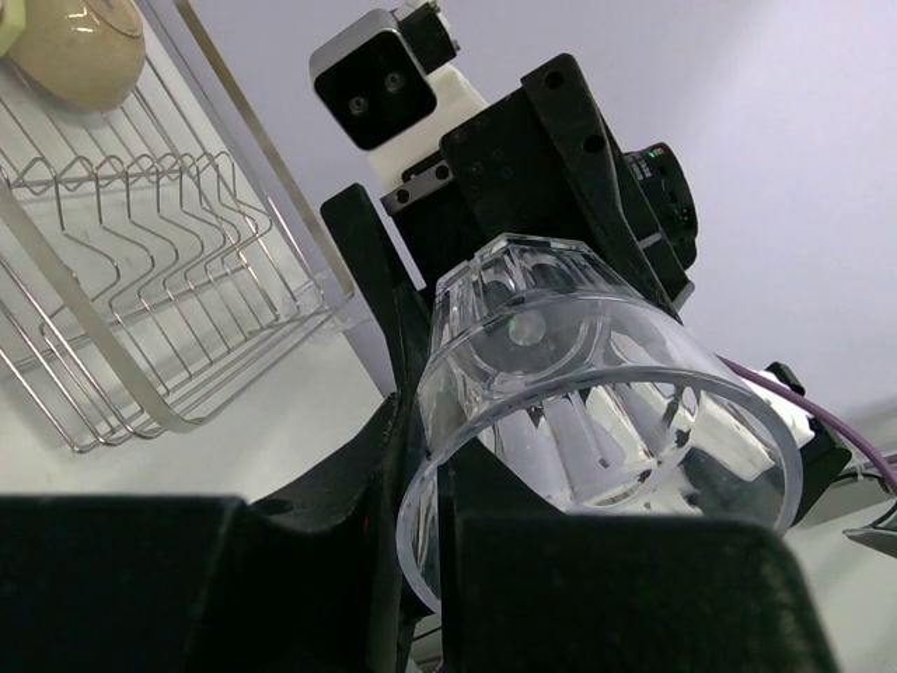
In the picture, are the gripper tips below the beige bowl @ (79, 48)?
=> Yes
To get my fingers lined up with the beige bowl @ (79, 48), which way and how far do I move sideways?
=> Left by 27.4 cm
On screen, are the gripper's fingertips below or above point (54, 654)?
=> Above
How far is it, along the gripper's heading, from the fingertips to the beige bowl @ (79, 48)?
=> 34.2 cm
